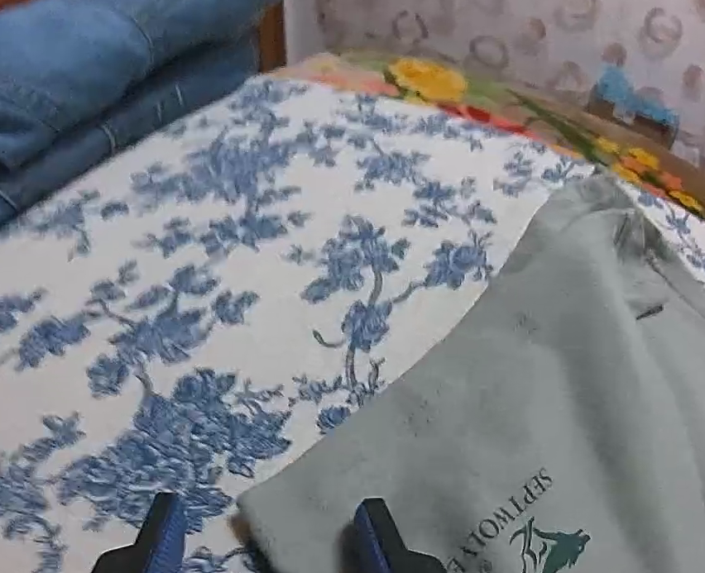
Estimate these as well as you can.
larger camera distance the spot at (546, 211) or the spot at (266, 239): the spot at (266, 239)
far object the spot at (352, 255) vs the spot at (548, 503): the spot at (352, 255)
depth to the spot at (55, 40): 0.223 m
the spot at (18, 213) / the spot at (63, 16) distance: 0.123 m
